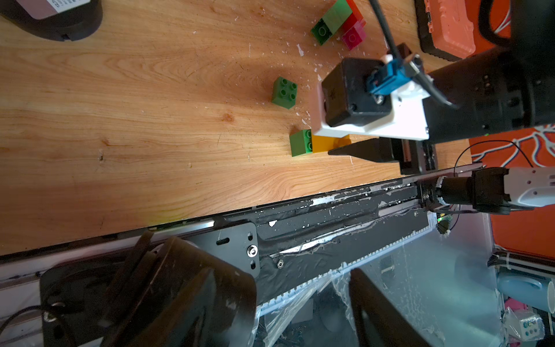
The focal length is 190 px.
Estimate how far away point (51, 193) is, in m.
0.177
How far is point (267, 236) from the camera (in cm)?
27.2
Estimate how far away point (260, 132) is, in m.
0.278
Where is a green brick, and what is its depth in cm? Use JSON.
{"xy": [301, 139], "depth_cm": 27.1}
